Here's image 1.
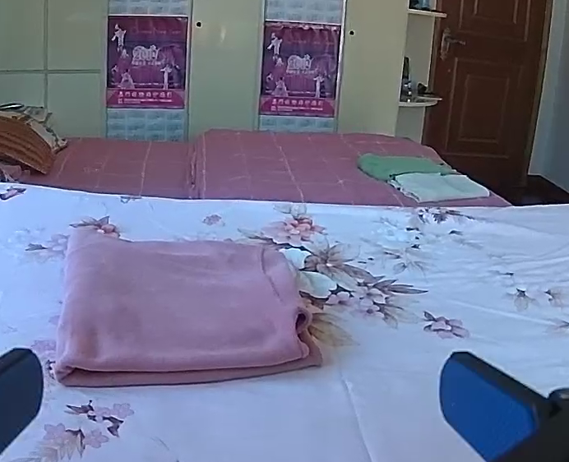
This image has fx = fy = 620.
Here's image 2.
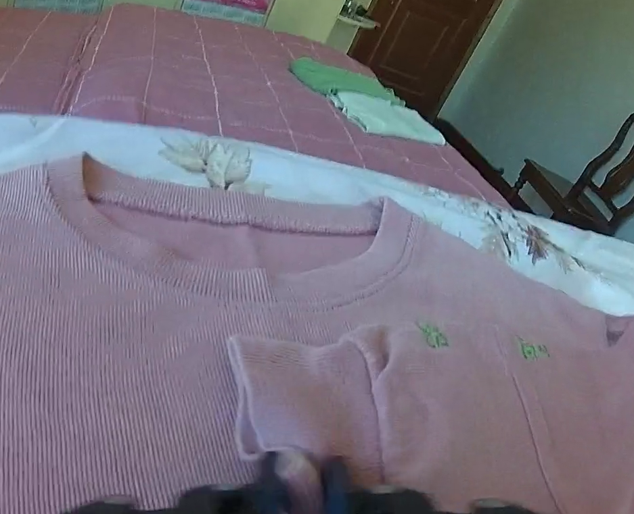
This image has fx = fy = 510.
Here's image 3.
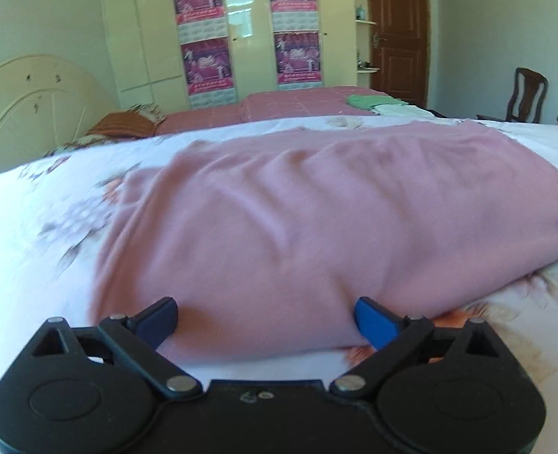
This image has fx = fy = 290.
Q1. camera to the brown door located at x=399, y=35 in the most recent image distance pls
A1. 2.42 meters

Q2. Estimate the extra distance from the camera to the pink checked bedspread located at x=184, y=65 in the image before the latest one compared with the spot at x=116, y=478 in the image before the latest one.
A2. 1.03 meters

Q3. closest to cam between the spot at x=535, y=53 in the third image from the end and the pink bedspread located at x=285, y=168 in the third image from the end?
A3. the pink bedspread located at x=285, y=168 in the third image from the end

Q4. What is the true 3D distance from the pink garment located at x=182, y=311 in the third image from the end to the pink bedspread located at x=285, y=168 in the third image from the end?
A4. 1.52 meters

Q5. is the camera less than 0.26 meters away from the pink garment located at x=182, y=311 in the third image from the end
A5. no

